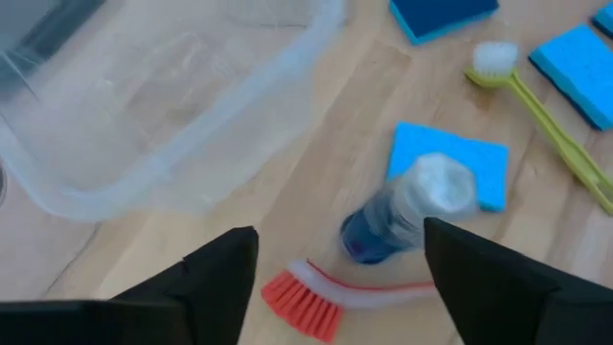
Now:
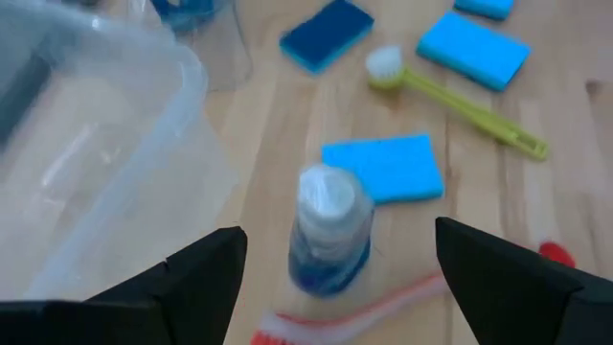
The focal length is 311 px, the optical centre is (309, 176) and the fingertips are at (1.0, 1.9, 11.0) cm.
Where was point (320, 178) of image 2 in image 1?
[441, 169]
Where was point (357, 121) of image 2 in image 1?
[441, 108]
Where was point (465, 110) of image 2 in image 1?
[555, 136]
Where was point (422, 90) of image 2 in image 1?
[521, 100]
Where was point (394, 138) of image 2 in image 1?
[472, 139]
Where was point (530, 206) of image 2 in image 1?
[580, 255]
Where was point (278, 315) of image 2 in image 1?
[307, 261]
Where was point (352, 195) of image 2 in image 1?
[469, 198]
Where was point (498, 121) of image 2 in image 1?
[585, 159]
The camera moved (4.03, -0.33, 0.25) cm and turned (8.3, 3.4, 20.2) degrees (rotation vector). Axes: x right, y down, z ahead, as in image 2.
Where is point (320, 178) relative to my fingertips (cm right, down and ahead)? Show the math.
In image 1: (441, 169)
Lens distortion: small
Without the rotation = (441, 169) rotated by (-8.3, -3.4, -20.2) degrees = (417, 172)
Parallax in x = 417 - 320 = 97 px
Pixels from centre = 417 - 309 = 108 px
Depth = (focal length × move right - pixels from centre × move ahead) / parallax = (311 × 4.03 - 108 × 0.25) / 97 = (1253.33 - 27) / 97 = 1226.33 / 97 = 12.6 cm
Right of the camera = (x - centre x) × depth / focal length = (320 - 309) × 12.6 / 311 = 0.4 cm
Down from the camera = (y - centre y) × depth / focal length = (178 - 176) × 12.6 / 311 = 0.1 cm
From the fingertips = (right, down, depth) - fingertips = (0.4, 0.1, 12.6) - (1.0, 1.9, 11.0) = (-0.6, -1.8, 1.6) cm
Between the fingers? no
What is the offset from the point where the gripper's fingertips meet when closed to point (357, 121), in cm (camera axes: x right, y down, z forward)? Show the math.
In image 1: (441, 108)
Lens distortion: small
Without the rotation = (441, 108) rotated by (-8.3, -3.4, -20.2) degrees = (394, 118)
Parallax in x = 394 - 357 = 37 px
Pixels from centre = 394 - 309 = 85 px
Depth = (focal length × move right - pixels from centre × move ahead) / parallax = (311 × 4.03 - 85 × 0.25) / 37 = (1253.33 - 21.25) / 37 = 1232.08 / 37 = 33.3 cm
Right of the camera = (x - centre x) × depth / focal length = (357 - 309) × 33.3 / 311 = 5.1 cm
Down from the camera = (y - centre y) × depth / focal length = (121 - 176) × 33.3 / 311 = -5.9 cm
From the fingertips = (right, down, depth) - fingertips = (5.1, -5.9, 33.3) - (1.0, 1.9, 11.0) = (4.1, -7.8, 22.3) cm
Between the fingers? no
